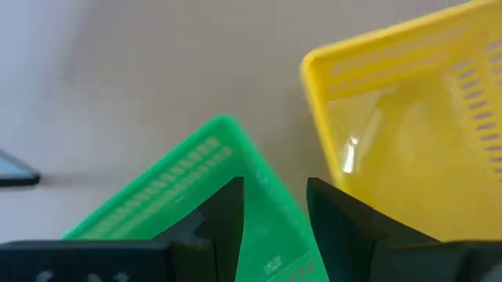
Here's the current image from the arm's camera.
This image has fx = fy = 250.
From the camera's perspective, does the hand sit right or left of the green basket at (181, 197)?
Right.
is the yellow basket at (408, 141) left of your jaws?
No.
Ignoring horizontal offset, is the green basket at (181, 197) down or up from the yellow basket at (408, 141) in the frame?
Down.
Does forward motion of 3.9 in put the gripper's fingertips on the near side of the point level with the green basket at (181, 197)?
No.
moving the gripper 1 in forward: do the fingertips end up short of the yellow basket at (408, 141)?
Yes.
